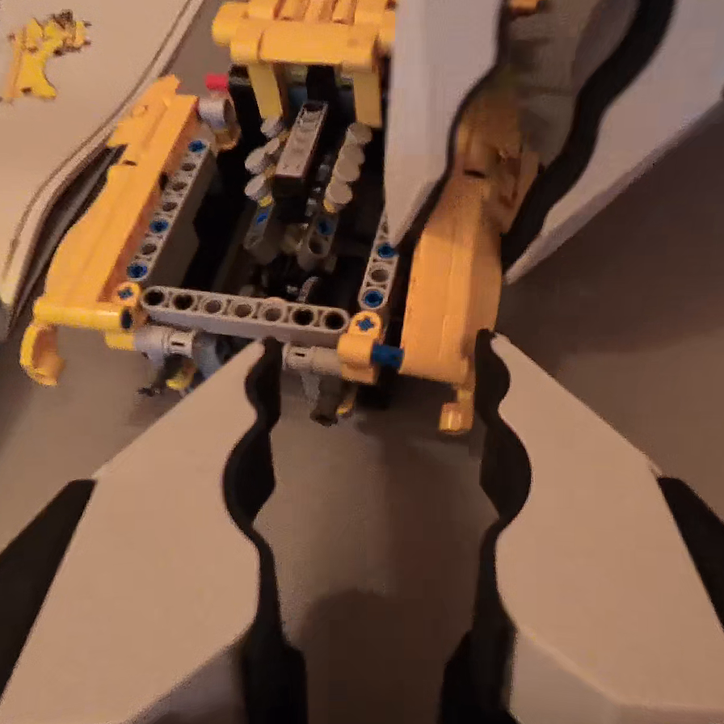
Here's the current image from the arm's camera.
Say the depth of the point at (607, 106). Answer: 0.139 m
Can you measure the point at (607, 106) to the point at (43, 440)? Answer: 0.180 m
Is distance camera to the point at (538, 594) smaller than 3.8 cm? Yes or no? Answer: no
